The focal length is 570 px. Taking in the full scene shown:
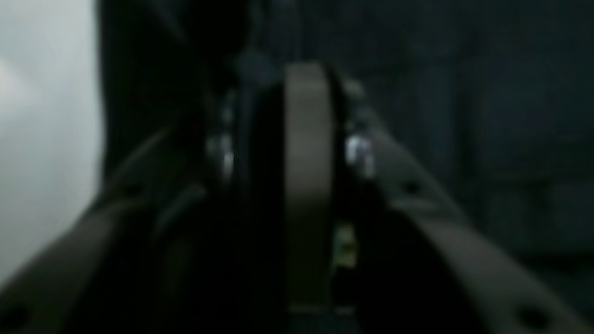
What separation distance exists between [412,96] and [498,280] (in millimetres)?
113

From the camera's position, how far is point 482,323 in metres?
0.06

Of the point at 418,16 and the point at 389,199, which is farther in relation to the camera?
the point at 418,16

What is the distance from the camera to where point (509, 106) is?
17.8 centimetres

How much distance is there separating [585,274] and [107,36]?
0.17m

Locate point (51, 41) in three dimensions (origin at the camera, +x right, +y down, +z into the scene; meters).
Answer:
(-0.084, -0.043, 0.190)

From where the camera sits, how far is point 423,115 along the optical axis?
0.18m

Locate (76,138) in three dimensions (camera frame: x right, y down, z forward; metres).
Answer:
(-0.074, -0.010, 0.190)

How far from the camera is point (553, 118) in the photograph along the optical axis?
0.18 metres

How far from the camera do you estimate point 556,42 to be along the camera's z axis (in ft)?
0.59

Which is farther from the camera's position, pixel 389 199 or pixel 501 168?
pixel 501 168

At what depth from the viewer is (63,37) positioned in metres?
0.19

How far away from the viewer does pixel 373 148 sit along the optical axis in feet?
0.32

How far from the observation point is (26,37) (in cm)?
19.0

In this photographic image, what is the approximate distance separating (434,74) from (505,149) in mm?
31

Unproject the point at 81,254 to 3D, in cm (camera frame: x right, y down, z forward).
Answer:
(-2.7, 1.1, 7.1)

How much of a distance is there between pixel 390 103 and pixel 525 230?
0.06 metres

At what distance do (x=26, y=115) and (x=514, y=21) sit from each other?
0.535 feet

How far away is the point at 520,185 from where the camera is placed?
0.18m

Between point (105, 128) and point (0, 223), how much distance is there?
0.05 meters

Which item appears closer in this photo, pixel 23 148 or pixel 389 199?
pixel 389 199
